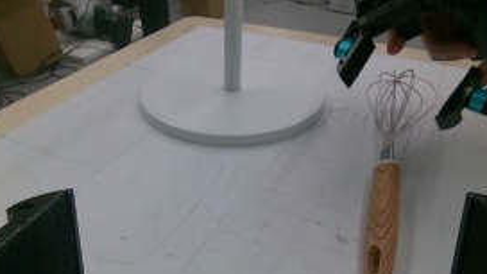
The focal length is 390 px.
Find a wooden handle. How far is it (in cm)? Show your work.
Position in the image: (382, 239)
Endpoints: (367, 225), (397, 228)
Size in pixels = sqrt((397 - 367)^2 + (228 - 225)^2) = 30 px
Actual size ≈ 2.0 cm
Distance from the camera = focal length * actual size / size in pixels = 390 * 2.0 / 30 = 26.0 cm
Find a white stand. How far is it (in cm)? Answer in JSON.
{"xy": [228, 111], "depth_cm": 40.6}
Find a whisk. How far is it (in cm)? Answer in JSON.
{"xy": [400, 106], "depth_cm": 43.9}
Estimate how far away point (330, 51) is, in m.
0.575
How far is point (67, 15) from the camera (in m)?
2.205
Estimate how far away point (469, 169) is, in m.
0.347
